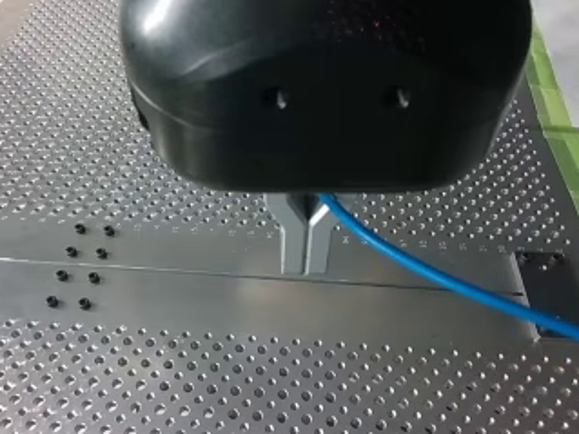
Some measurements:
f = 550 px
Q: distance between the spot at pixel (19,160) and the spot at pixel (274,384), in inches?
15.7
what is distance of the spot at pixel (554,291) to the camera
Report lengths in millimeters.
544
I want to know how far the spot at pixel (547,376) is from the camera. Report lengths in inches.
19.1
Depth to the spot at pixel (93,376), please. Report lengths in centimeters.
45.9
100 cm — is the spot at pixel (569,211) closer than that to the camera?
Yes
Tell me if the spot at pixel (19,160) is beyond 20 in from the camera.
Yes
